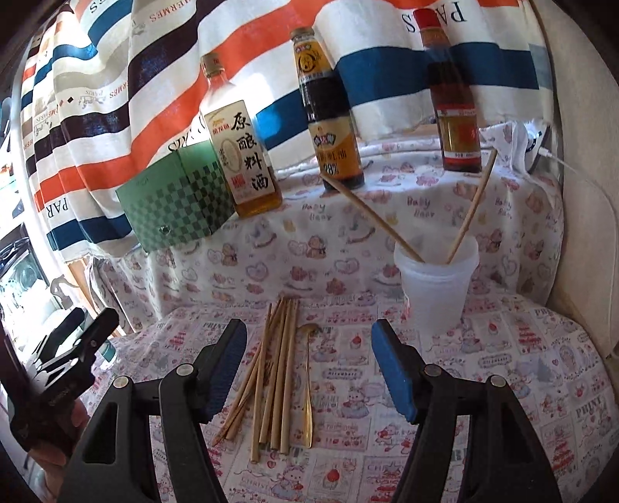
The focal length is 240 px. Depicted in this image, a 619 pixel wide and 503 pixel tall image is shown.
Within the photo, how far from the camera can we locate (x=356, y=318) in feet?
1.006

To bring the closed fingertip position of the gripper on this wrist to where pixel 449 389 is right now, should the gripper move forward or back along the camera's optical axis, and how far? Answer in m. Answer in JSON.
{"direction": "back", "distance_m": 0.068}

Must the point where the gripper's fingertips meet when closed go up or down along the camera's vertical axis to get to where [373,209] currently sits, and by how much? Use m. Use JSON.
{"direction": "up", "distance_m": 0.100}

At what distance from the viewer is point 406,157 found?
33.1cm

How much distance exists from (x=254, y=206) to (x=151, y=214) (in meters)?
0.169

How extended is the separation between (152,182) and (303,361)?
31.8 centimetres

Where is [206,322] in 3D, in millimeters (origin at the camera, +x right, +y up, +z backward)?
(-180, -108, -377)

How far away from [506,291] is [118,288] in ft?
2.640

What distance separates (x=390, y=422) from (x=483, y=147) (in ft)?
1.411

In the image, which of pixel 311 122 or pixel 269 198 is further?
pixel 269 198

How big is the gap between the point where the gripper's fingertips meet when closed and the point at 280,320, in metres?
0.217

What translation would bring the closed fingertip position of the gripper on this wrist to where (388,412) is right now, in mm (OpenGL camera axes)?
(73, -106, -52)

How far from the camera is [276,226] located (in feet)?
1.021

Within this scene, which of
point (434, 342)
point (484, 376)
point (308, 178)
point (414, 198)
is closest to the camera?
point (484, 376)

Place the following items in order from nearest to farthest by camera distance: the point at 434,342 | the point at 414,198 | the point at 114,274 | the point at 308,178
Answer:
the point at 434,342 → the point at 414,198 → the point at 308,178 → the point at 114,274

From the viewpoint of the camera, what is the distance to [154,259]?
37.9cm

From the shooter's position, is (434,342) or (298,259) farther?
(298,259)

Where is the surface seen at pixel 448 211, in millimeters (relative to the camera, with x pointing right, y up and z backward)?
(175, 62, -257)

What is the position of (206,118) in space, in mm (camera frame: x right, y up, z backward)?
(-134, 186, -248)

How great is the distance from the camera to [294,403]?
217mm

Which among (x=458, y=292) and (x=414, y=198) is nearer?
(x=458, y=292)

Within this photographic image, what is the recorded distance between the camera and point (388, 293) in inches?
12.97

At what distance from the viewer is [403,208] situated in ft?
0.873

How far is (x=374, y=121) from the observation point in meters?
0.225

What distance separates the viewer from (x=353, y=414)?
0.190m

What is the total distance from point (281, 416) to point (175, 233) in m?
0.291

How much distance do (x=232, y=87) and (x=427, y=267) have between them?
31.7 cm
